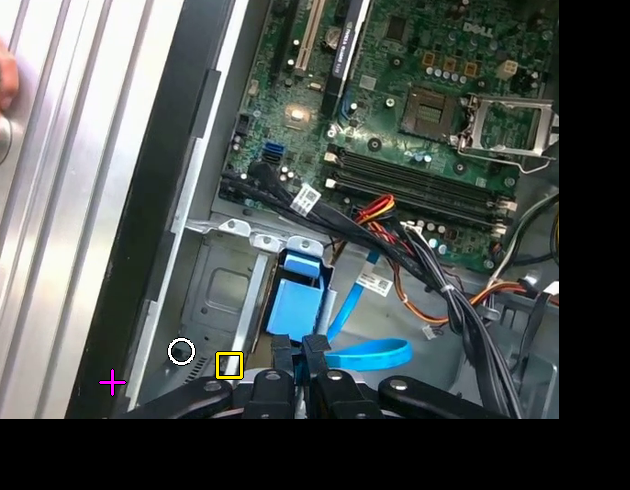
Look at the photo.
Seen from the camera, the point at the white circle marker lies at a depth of 12.6 inches.
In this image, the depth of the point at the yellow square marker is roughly 6.8 inches.
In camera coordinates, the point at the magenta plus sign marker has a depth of 6.1 inches.
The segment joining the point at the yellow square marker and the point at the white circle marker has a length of 6.6 inches.
